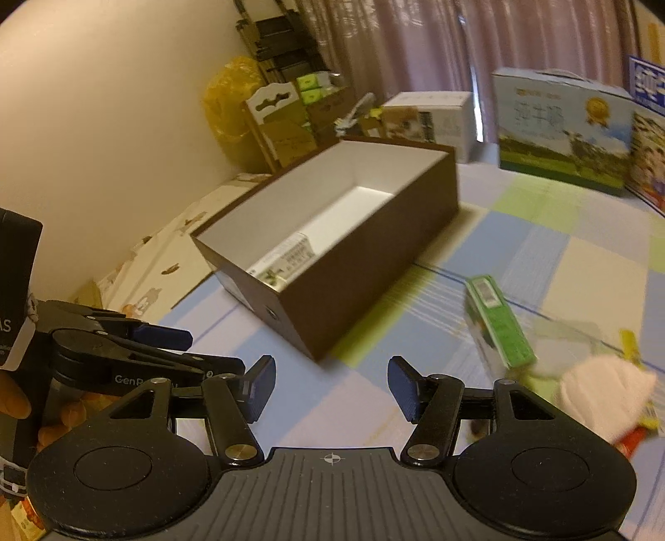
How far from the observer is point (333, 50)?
1.576m

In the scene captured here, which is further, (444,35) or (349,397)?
(444,35)

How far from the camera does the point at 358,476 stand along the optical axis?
51 millimetres

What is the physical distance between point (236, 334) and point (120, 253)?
1491 mm

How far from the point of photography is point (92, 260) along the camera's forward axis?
1.335 metres

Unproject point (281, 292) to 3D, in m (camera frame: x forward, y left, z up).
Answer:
(0.276, 0.046, -0.005)

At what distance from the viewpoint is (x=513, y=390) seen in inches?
3.02

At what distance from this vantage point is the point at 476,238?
426mm

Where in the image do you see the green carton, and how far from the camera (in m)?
(498, 328), 0.255 m

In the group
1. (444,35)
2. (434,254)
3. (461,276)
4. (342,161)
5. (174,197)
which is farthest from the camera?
(174,197)

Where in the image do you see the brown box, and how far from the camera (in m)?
[374, 249], 0.348 m

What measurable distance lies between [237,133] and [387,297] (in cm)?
150.8

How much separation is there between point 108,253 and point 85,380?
1.721 metres

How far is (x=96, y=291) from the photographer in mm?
1262

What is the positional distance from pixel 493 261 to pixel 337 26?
187.4 cm

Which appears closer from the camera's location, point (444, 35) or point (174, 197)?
point (444, 35)

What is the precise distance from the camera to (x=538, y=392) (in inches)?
9.78

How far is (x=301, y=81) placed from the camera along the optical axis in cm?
135.2

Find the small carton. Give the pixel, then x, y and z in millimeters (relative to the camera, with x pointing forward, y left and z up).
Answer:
(286,258), at (461, 69, 43)

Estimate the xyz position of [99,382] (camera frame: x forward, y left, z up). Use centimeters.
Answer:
(11.3, 11.3, -4.6)

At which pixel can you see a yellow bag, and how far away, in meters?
(228,104), 1.349 meters
